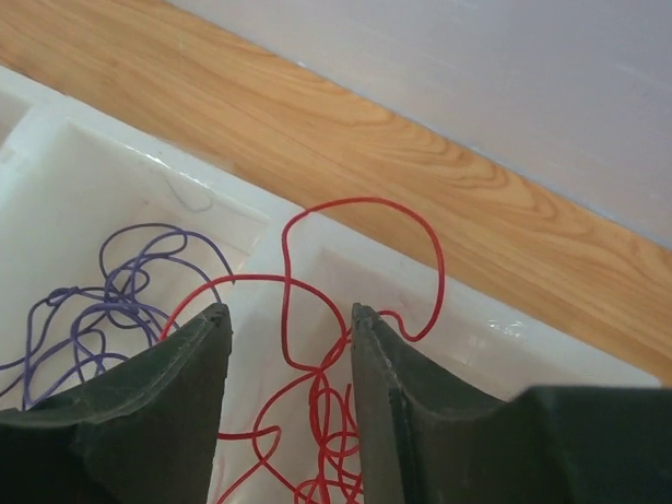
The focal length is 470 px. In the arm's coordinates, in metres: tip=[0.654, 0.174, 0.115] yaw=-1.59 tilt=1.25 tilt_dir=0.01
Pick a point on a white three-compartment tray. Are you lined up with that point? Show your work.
White three-compartment tray: pixel (52, 175)
Where the gripper would land if it went straight down: (288, 321)
Offset right in the picture ≈ -0.101 m
Offset up in the picture ≈ 0.067 m
Picture right, in the arm's axes = (cos(yaw), sin(yaw)) = (cos(-1.59), sin(-1.59)) = (-0.019, -1.000)
Picture up, in the arm's axes = (-sin(yaw), cos(yaw)) = (1.000, -0.019)
Move = offset right · picture right + offset up · picture up = -0.101 · (-0.019, -1.000) + 0.067 · (1.000, -0.019) = (0.069, 0.100) m
Goal = tip + move = (0.654, 0.174) + (0.069, 0.100) = (0.723, 0.274) m
Distance to move = √(0.069² + 0.100²) = 0.121 m
Lined up (within 0.02 m)? 0.121 ≥ 0.02, so no
